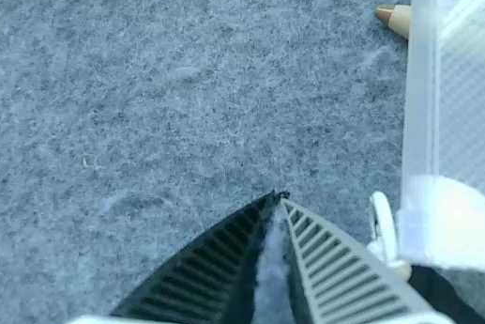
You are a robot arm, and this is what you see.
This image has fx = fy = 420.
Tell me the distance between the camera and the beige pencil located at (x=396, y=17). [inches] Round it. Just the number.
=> 5
